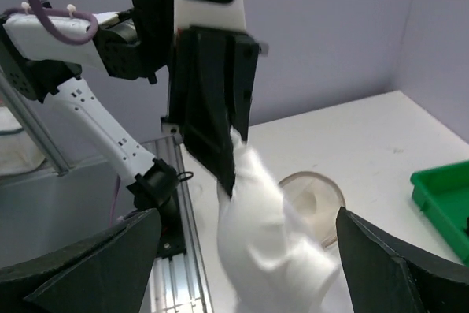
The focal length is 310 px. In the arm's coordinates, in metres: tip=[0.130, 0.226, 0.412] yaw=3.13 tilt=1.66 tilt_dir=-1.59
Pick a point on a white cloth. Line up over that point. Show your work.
White cloth: pixel (278, 270)
Going straight down, the gripper lands at: (259, 276)
Offset right in the picture ≈ 0.012 m
Offset up in the picture ≈ -0.001 m
Picture right, in the arm's axes = (cos(yaw), sin(yaw)) = (cos(3.13), sin(3.13)) = (-1.000, 0.012)
Picture up, in the arm's axes = (-sin(yaw), cos(yaw)) = (-0.012, -1.000)
Move = offset right × picture right + offset up × picture up = 0.012 × (-1.000, 0.012) + (-0.001) × (-0.012, -1.000) = (-0.012, 0.001) m
Goal = tip + move = (0.130, 0.226) + (-0.012, 0.001) = (0.118, 0.227) m
Distance to move = √((-0.012)² + 0.001²) = 0.012 m
Lined up already (within 0.02 m)? 0.012 < 0.02, so yes
